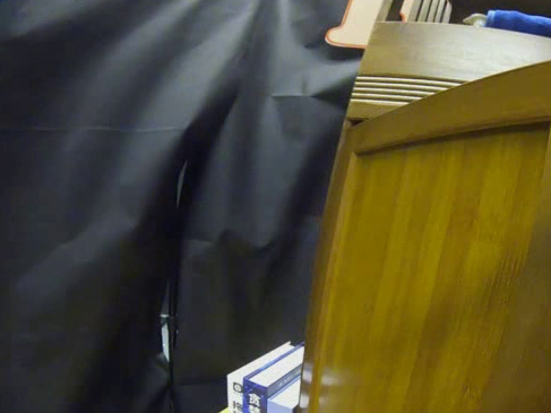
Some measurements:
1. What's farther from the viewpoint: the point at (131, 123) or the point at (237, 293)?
point at (237, 293)
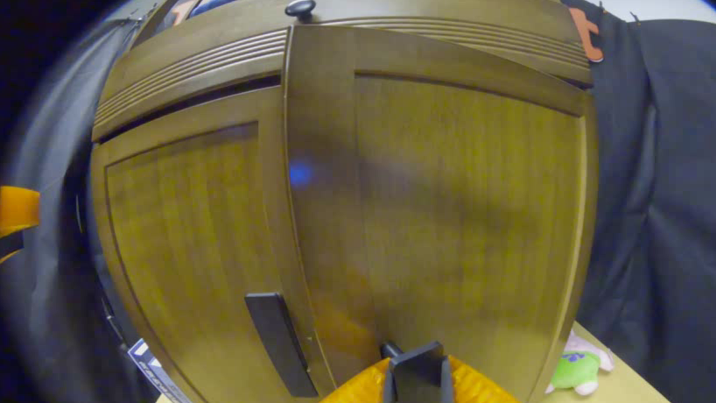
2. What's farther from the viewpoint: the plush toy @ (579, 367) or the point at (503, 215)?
plush toy @ (579, 367)
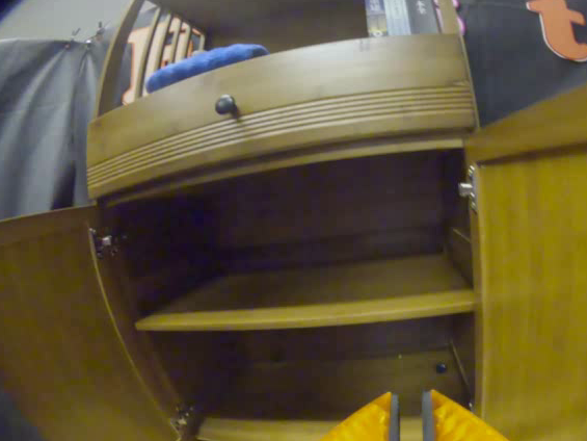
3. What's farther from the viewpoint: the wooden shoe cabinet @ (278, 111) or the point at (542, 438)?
wooden shoe cabinet @ (278, 111)
